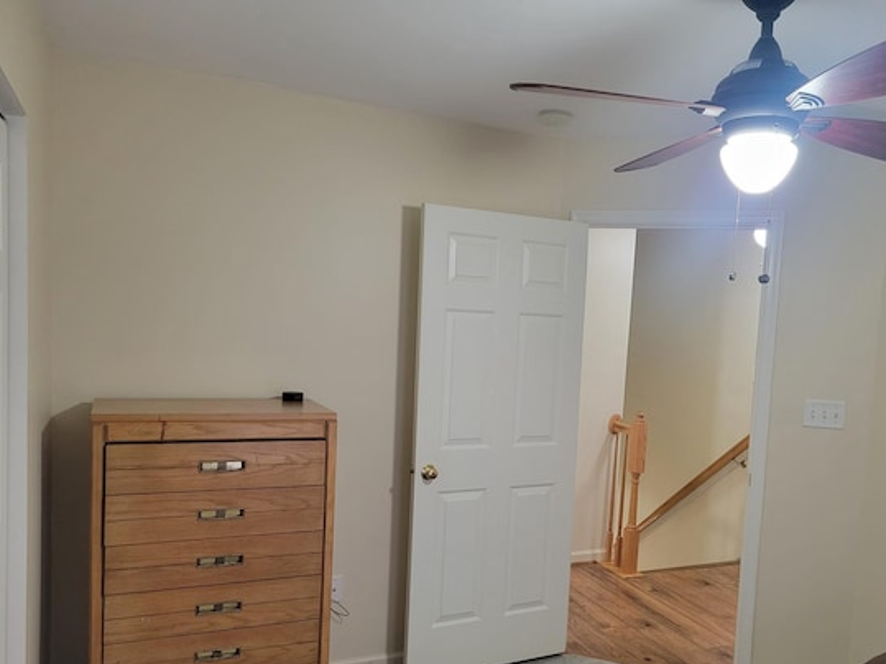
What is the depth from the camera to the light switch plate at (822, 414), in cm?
297.5
